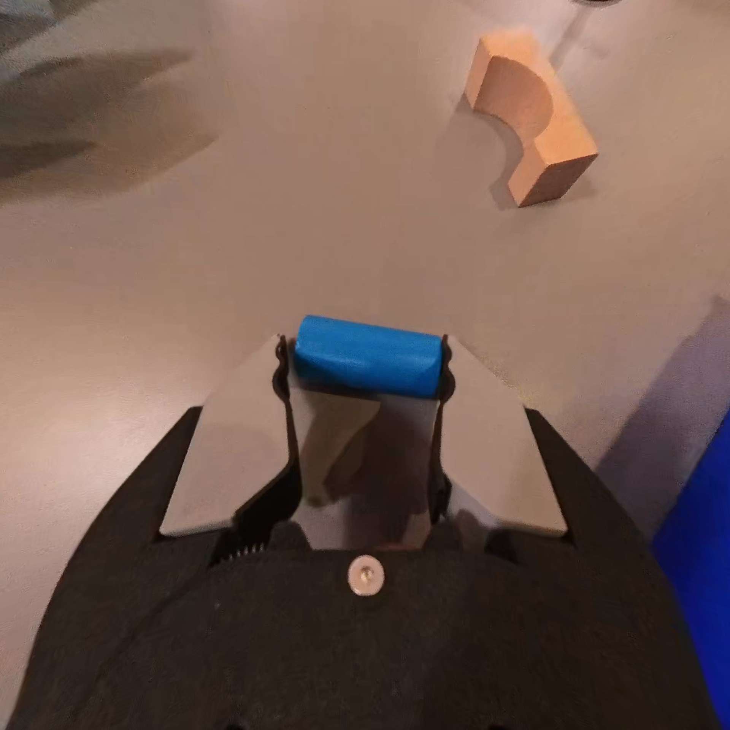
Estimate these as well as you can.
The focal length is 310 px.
Depth of the blue cylinder block near column 365, row 357 from the viewer?
1. 85 millimeters
2. 183 millimeters
3. 268 millimeters
4. 125 millimeters
=> 4
At what distance from the camera does pixel column 118, row 616 appear?
1. 213 millimeters
2. 23 millimeters
3. 101 millimeters
4. 48 millimeters
=> 4
i need the depth for pixel column 109, row 210
1. 168 millimeters
2. 78 millimeters
=> 1
please estimate depth for pixel column 292, row 141
1. 368 millimeters
2. 181 millimeters
=> 2
Which is closer to the camera if you compare pixel column 714, row 209 and pixel column 421, row 475?
1. pixel column 421, row 475
2. pixel column 714, row 209
=> 1
how far is the blue cylinder block near column 365, row 357 from pixel column 421, row 475 in real life
1. 276 millimeters
2. 61 millimeters
3. 586 millimeters
4. 130 millimeters
=> 2
Could you estimate how far pixel column 386, row 52 is from the camera?
1. 358 millimeters
2. 61 millimeters
3. 110 millimeters
4. 198 millimeters
=> 4
depth of pixel column 286, row 126
1. 693 millimeters
2. 183 millimeters
3. 356 millimeters
=> 2
